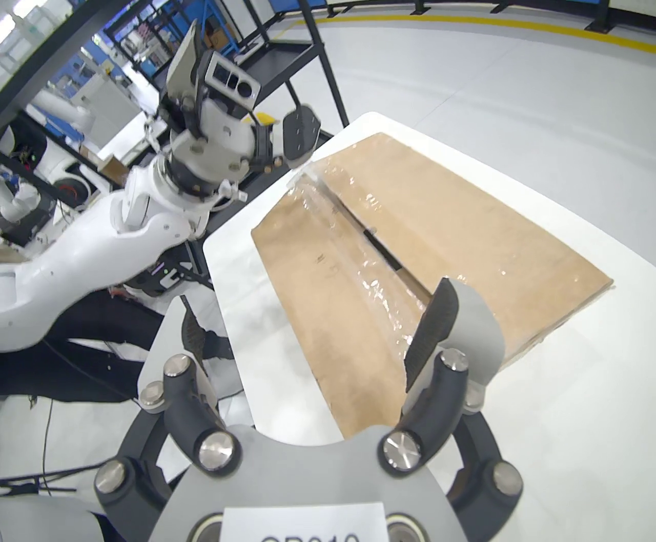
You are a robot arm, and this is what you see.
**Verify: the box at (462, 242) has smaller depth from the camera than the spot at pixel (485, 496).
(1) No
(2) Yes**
(1) No

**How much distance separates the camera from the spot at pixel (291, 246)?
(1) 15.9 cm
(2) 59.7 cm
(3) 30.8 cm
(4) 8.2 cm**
(3) 30.8 cm

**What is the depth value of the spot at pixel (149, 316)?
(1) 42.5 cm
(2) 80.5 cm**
(2) 80.5 cm

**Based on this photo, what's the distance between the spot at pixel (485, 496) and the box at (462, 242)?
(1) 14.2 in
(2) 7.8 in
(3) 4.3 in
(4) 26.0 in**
(2) 7.8 in

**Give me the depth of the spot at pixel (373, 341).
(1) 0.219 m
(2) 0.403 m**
(1) 0.219 m

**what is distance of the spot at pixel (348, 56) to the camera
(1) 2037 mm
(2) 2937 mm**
(1) 2037 mm

